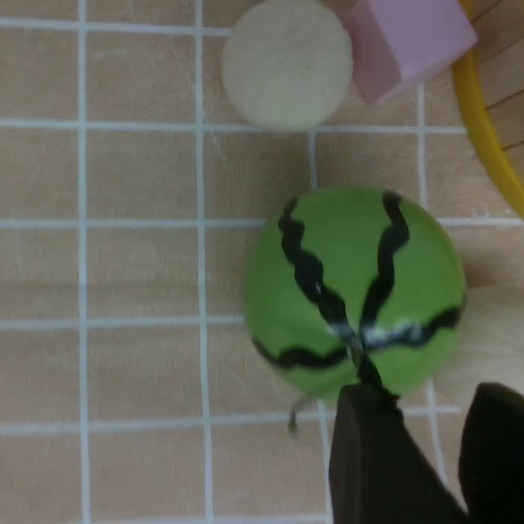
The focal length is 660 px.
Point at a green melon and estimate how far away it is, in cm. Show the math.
Pixel: (356, 274)
Opposite edges: (243, 294), (465, 288)
Size in the image = sqrt((465 - 243)^2 + (294 - 288)^2) = 222 px
Real size: about 7.1 cm
Depth = focal length * real size / size in the image = 660 * 7.1 / 222 = 21.1 cm
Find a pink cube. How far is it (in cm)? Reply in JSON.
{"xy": [414, 35], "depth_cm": 24.5}
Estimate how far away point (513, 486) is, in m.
0.097
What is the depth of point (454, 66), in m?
0.281
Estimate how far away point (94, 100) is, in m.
0.266
